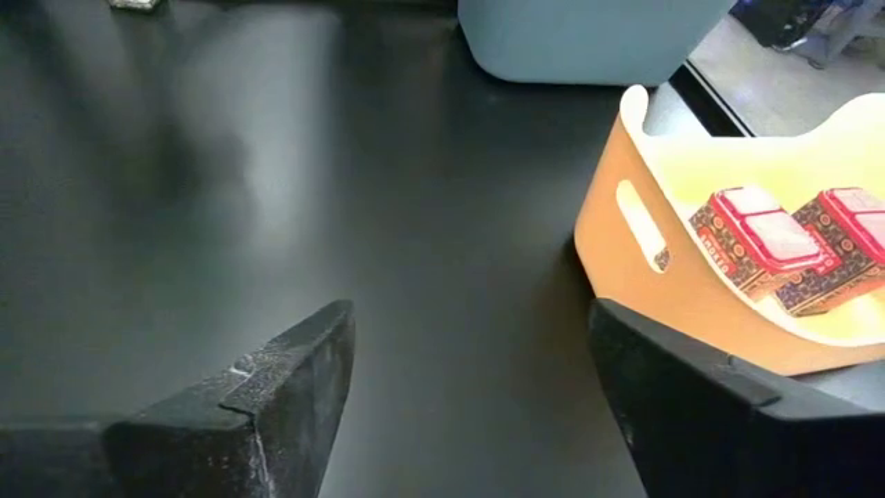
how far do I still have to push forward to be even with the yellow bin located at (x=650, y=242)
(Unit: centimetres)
15.0 centimeters
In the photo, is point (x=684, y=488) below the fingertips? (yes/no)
yes
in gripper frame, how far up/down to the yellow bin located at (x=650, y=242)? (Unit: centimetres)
3.5 centimeters down
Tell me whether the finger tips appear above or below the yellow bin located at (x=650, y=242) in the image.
below
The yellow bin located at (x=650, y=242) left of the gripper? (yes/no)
no
